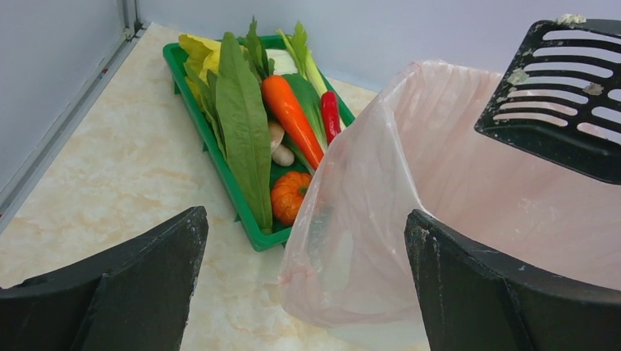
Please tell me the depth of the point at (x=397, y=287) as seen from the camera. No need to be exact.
Approximately 24 cm.
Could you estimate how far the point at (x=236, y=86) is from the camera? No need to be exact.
Looks like 45 cm.
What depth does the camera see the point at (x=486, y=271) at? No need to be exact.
About 8 cm from the camera.
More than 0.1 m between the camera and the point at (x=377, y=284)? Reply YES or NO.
YES.
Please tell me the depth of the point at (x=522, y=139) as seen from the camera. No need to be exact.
Maybe 26 cm.
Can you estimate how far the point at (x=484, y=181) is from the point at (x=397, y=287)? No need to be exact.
It comes to 20 cm.
